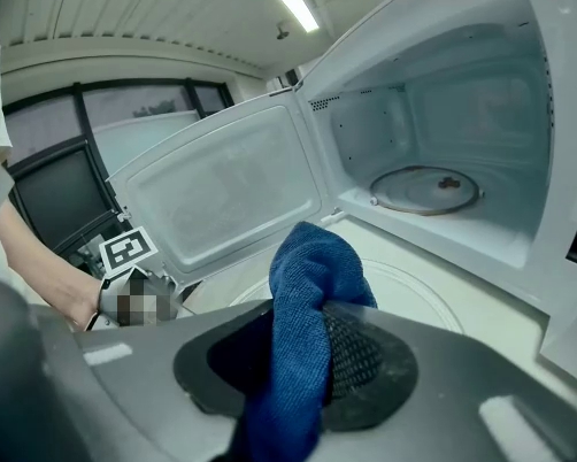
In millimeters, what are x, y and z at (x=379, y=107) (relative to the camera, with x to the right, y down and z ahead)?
(191, -258, 282)

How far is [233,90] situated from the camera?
2.52m

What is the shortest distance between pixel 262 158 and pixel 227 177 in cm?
6.7

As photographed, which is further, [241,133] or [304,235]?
[241,133]

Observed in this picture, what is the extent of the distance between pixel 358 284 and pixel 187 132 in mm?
293

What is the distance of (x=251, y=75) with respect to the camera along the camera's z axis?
2682mm

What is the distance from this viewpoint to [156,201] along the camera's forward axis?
9.91 inches

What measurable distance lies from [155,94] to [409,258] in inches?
115.53

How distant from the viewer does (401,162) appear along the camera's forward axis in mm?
326

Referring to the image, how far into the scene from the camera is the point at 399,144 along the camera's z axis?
323 mm

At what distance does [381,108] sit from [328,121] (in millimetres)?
153

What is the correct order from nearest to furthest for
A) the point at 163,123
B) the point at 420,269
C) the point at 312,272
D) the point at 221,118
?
the point at 312,272
the point at 420,269
the point at 221,118
the point at 163,123

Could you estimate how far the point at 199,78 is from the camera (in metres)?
2.00

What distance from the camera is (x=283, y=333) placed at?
0.284 feet

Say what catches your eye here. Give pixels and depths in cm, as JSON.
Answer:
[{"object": "blue cloth", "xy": [309, 329], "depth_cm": 8.5}, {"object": "round turntable seat", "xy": [424, 189], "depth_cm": 22.3}]

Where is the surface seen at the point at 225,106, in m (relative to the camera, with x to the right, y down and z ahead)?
(-1.215, -2.305, 2.690)

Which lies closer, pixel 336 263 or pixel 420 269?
pixel 336 263

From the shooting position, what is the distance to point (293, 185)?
29.6 cm
